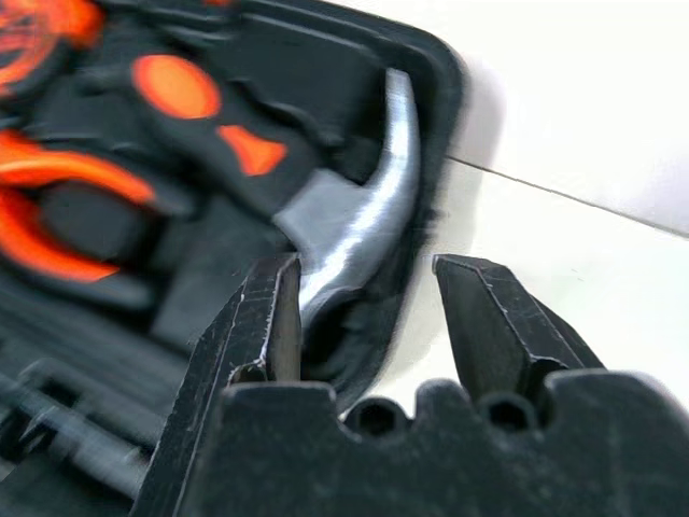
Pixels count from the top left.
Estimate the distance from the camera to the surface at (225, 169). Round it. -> Looks like 15 cm.
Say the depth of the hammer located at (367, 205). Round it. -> It's about 14 cm away.
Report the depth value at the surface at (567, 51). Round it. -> Approximately 16 cm.
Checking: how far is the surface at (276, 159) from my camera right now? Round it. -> 15 cm.
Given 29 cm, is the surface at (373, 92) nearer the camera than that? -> Yes.
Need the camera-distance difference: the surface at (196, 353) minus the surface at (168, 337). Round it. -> Around -7 cm, I think.
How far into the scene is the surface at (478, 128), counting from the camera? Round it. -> Close to 15 cm.
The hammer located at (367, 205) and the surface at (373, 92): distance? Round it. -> I get 5 cm.
